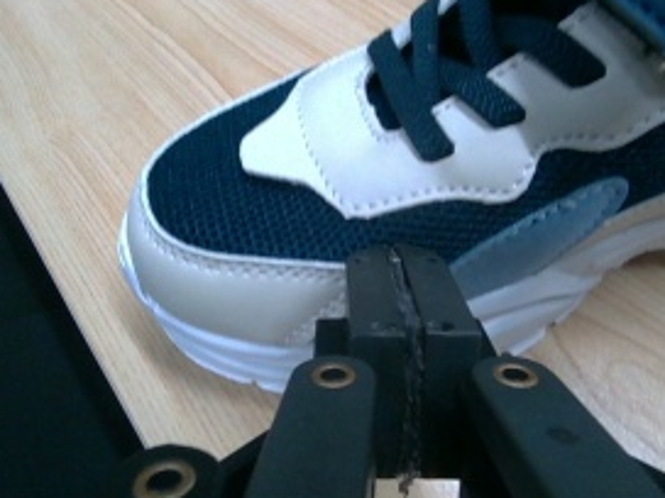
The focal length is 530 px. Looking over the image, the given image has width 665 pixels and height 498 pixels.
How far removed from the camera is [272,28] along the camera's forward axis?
23.7cm

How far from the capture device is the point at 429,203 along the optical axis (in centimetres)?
10.1

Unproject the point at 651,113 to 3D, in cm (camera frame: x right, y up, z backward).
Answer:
(5.4, 2.3, -8.8)

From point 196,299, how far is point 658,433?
0.111m

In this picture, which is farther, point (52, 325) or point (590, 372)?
point (52, 325)

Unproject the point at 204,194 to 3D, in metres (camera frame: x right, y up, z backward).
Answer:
(-0.027, 0.012, -0.115)

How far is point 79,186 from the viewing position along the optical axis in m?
0.193

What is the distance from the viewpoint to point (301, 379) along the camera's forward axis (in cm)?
6.8

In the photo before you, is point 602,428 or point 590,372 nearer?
point 602,428

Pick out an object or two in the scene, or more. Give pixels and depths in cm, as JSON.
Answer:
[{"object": "light wooden tabletop", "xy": [74, 101], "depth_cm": 22.2}]

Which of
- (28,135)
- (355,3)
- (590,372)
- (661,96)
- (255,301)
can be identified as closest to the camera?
(661,96)

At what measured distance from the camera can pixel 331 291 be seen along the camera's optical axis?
98 mm

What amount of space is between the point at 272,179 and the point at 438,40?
0.149 feet

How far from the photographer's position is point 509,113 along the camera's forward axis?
0.096 meters

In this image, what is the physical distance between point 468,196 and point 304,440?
60 millimetres

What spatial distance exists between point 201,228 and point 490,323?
0.224 feet

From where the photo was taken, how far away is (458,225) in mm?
97

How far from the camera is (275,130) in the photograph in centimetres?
11.8
